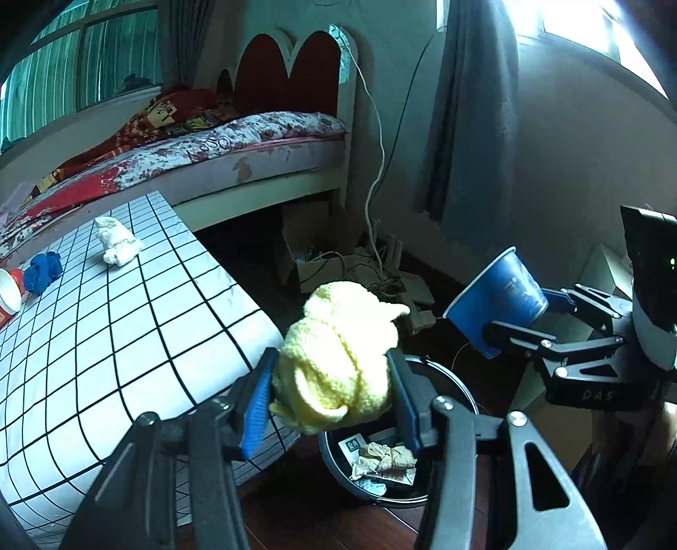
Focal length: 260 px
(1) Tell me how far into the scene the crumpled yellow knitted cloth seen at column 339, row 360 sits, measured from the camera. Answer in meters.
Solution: about 0.094 meters
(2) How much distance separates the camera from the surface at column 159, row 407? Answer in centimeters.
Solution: about 12.4 centimeters
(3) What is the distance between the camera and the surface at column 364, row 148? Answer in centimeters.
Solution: about 86.7 centimeters
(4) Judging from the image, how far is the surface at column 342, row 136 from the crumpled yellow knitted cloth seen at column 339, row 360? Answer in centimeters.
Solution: about 94.6 centimeters
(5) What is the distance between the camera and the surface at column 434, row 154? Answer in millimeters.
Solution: about 554 millimeters
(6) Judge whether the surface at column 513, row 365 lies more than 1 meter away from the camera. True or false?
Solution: false
